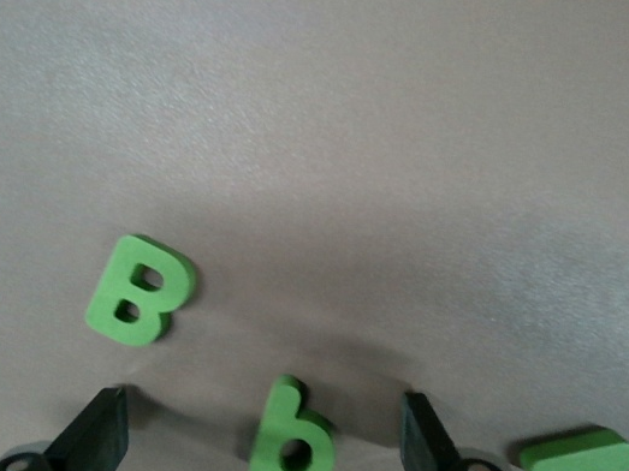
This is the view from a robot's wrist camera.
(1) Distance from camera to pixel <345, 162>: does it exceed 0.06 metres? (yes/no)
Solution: Yes.
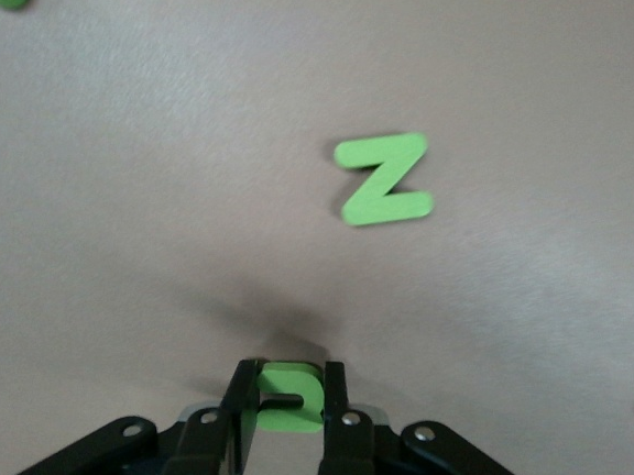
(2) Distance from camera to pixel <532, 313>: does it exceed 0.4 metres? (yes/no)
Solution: No.
